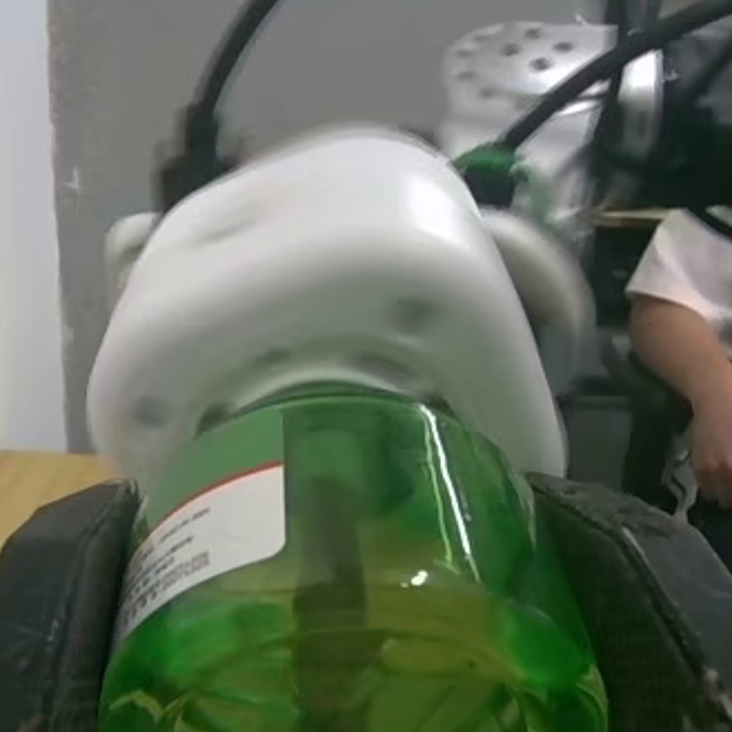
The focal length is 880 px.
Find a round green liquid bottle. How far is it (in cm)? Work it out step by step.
Location: (352, 688)
Edges: (116, 636), (586, 636)
Size in pixels = 586 − 116 = 470 px
Actual size ≈ 3.9 cm
Depth = focal length × actual size ÷ size in pixels = 880 × 3.9 ÷ 470 = 7.3 cm
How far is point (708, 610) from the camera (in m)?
0.066
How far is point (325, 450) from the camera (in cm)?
7.8
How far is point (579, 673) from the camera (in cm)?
7.0
